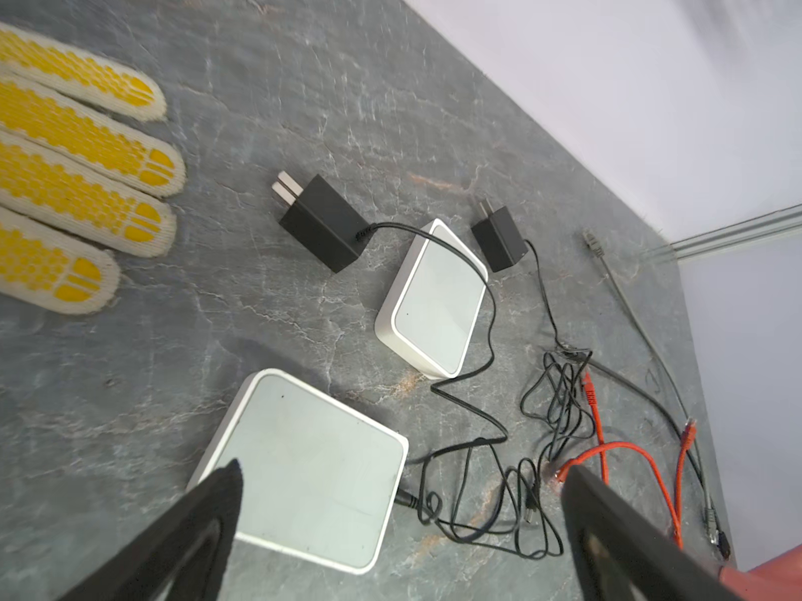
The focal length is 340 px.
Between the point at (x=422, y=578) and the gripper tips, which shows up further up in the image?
The gripper tips
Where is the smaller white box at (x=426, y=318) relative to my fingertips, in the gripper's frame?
Right by 1.0 in, down by 1.4 in and forward by 6.0 in
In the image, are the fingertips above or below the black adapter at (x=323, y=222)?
Below
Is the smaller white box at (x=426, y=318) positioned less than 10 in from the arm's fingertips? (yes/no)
Yes
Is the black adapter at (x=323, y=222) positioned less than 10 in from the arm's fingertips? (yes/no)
Yes
